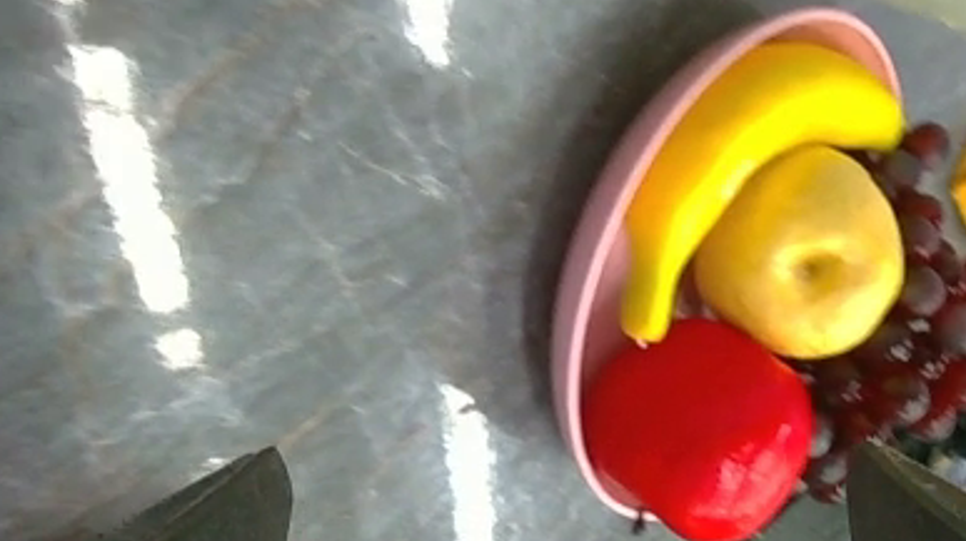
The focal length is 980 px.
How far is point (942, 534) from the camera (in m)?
0.110
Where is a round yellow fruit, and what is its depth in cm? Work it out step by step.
Location: (802, 263)
Edges: (753, 334), (869, 175)
Size in the image = sqrt((869 - 753)^2 + (334 - 175)^2) = 197 px
Real size: about 6.7 cm
Depth = focal length * real size / size in the image = 980 * 6.7 / 197 = 33.3 cm
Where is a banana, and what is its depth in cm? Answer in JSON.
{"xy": [792, 93], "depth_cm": 30.8}
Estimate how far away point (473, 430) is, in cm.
32.6
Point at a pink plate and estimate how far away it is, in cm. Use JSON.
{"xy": [587, 332], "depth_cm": 32.2}
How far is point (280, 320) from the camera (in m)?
0.253
